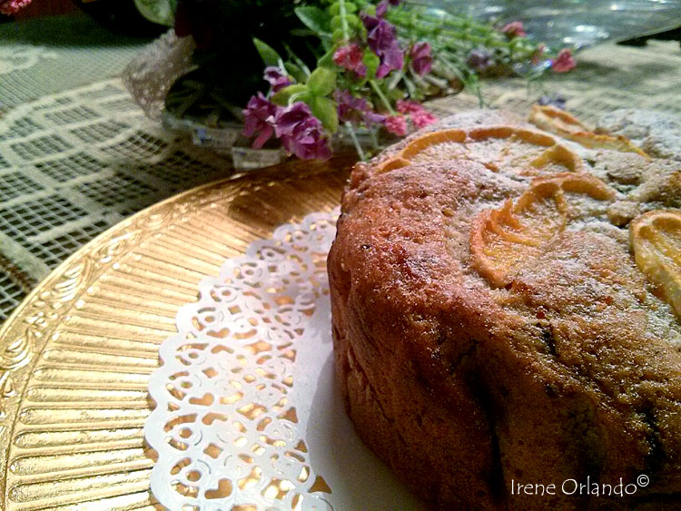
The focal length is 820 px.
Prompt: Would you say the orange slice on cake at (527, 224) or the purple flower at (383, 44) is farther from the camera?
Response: the purple flower

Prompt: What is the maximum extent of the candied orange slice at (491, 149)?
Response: around 0.067 metres

